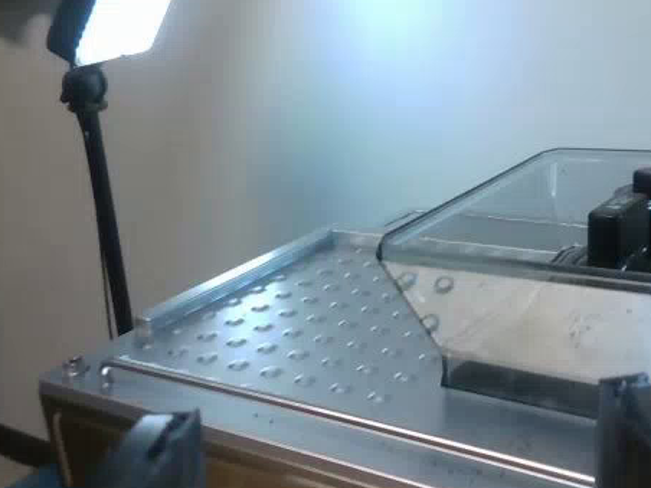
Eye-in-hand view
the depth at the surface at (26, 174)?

194.9 cm

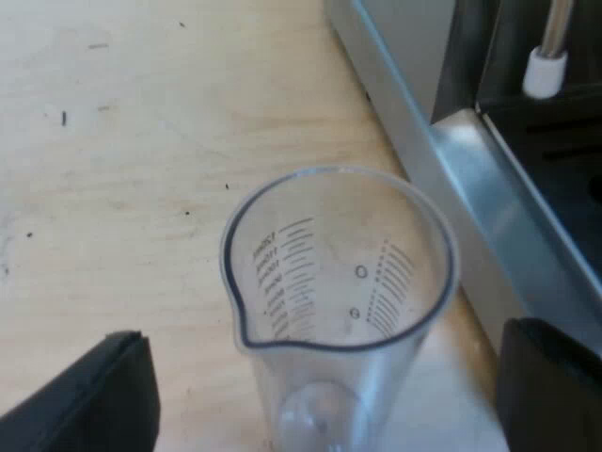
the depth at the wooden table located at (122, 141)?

30.7 cm

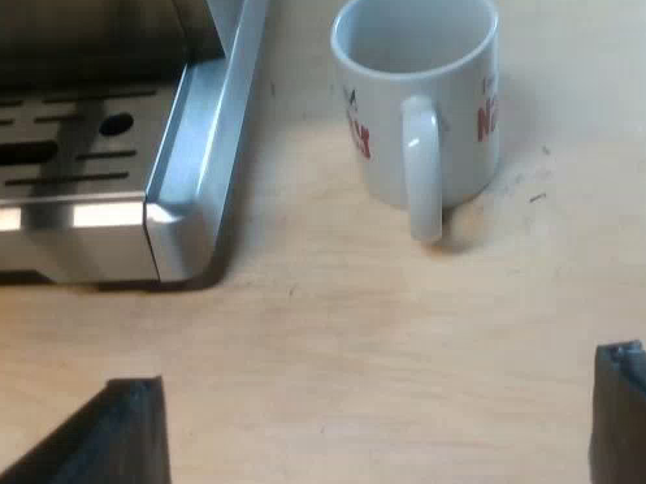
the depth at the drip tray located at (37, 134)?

44.1 cm

